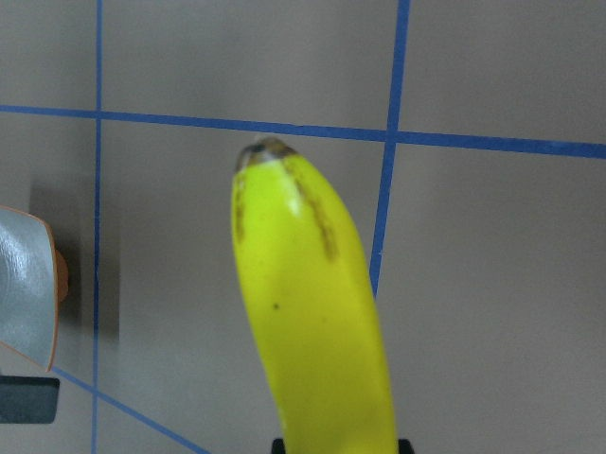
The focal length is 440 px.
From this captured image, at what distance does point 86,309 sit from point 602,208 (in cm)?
63.4

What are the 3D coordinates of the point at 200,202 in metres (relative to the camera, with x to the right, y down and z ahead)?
(-0.118, -0.026, 0.501)

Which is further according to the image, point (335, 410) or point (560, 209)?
point (560, 209)

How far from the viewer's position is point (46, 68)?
24.48 inches

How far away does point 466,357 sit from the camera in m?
0.37

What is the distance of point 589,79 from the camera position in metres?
0.31

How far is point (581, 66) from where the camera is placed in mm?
308

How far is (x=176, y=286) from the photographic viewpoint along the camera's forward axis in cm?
53.5

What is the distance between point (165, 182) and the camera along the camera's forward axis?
52.7cm

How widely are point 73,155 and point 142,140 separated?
0.473ft

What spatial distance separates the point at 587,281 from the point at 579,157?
91mm

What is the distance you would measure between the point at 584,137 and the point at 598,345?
6.01 inches

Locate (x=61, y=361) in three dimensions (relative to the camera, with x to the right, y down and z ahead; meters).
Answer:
(-0.380, 0.215, 0.684)

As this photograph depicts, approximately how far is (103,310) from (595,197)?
23.37 inches

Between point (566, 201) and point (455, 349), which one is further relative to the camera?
point (455, 349)

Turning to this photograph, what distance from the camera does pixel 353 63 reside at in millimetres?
392

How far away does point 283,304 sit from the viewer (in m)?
0.11

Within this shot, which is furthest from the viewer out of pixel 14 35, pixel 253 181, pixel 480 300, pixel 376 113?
pixel 14 35

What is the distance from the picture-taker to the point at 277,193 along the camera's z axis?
0.11m

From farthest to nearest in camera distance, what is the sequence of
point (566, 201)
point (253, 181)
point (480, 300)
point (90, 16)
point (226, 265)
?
point (90, 16) → point (226, 265) → point (480, 300) → point (566, 201) → point (253, 181)

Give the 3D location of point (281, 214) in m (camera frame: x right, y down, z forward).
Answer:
(-0.005, -0.003, 0.110)

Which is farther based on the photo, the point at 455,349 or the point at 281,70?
the point at 281,70

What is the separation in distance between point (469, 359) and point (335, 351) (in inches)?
11.71
